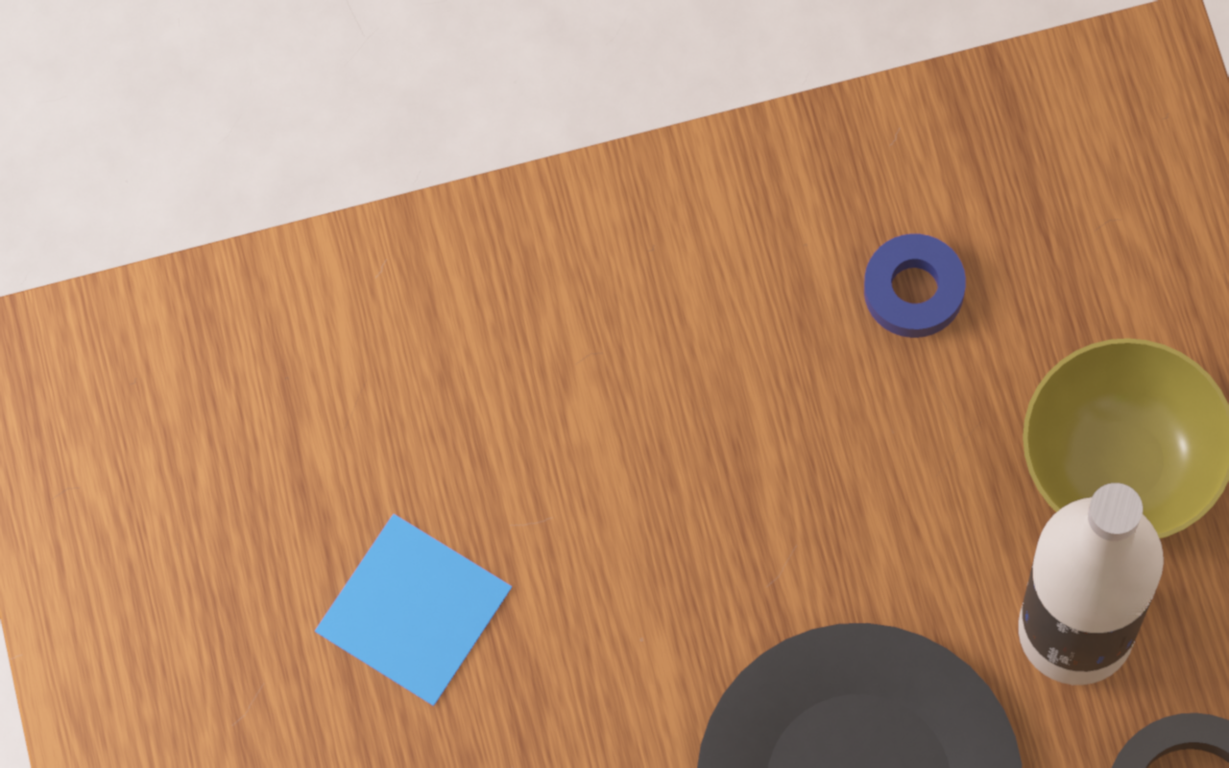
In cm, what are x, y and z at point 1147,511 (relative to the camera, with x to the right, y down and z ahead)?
(35.1, 8.4, 229.4)

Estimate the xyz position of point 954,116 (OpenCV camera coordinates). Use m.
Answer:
(0.234, -0.183, 2.391)

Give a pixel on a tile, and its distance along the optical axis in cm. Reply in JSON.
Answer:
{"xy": [413, 610], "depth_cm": 230.5}

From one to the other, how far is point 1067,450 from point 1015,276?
128 mm

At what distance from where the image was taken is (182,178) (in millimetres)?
3224

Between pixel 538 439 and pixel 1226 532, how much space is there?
1.510 ft

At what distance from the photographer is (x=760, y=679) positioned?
2268 millimetres

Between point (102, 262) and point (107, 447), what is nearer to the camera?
point (107, 447)

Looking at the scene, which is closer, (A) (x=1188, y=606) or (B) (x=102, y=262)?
(A) (x=1188, y=606)

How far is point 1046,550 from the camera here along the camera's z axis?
2095mm

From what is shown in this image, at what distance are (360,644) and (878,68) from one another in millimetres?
1110

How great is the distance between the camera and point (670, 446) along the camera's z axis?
233.2 cm

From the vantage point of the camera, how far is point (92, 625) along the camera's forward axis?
2.316m

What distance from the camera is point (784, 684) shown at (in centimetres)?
226.9

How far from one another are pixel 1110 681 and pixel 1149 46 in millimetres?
447

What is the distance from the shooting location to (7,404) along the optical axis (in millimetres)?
2364

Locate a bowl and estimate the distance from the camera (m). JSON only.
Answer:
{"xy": [1130, 431], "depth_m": 2.314}

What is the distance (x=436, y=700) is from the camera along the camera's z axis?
2.286 metres
